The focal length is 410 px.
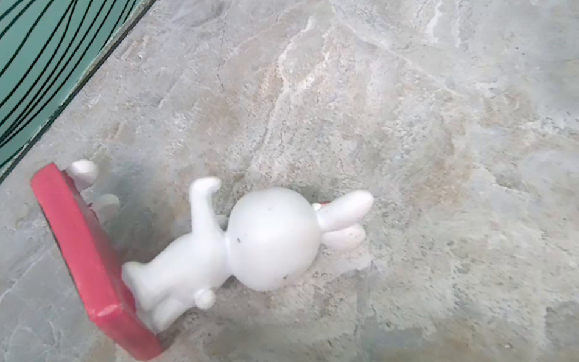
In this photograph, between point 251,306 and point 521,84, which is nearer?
point 251,306

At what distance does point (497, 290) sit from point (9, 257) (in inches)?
8.75

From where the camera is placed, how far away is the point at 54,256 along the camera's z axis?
194 millimetres

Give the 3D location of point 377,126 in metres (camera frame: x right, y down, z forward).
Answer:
(0.048, -0.027, 0.223)

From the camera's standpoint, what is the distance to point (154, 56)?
0.911 ft

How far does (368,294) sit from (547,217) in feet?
0.293

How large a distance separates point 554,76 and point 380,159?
115mm

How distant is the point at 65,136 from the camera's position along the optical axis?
242mm

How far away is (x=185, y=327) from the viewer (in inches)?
6.53

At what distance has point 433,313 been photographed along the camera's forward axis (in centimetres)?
16.2

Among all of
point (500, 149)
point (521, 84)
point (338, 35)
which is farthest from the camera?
point (338, 35)

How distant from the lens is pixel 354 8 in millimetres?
288

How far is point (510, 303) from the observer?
0.162 meters

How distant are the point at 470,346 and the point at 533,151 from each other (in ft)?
0.340

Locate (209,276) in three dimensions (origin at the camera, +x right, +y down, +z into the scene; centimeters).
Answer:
(-3.0, 3.4, 15.2)

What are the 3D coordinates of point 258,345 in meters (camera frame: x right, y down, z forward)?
(-0.012, 0.061, 0.160)

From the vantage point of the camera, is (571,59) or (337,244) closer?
(337,244)

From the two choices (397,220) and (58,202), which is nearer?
(58,202)

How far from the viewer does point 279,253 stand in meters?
0.151

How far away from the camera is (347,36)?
0.888 ft

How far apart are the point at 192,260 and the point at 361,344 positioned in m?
0.072

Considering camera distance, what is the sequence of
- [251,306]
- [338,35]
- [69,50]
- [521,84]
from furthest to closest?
[69,50] > [338,35] > [521,84] > [251,306]

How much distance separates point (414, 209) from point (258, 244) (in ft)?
0.266
